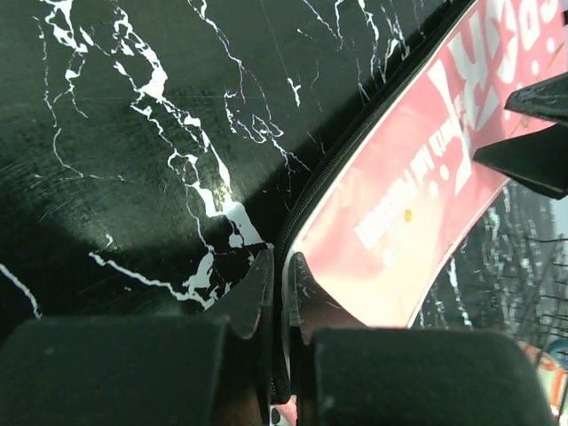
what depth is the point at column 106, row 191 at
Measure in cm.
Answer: 13.0 centimeters
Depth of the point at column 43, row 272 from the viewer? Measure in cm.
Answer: 11.7 centimeters
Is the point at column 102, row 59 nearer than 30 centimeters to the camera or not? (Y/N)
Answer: Y
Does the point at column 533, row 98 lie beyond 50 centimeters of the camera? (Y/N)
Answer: N
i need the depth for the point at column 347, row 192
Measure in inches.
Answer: 7.4 inches
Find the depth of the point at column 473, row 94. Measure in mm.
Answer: 317 millimeters
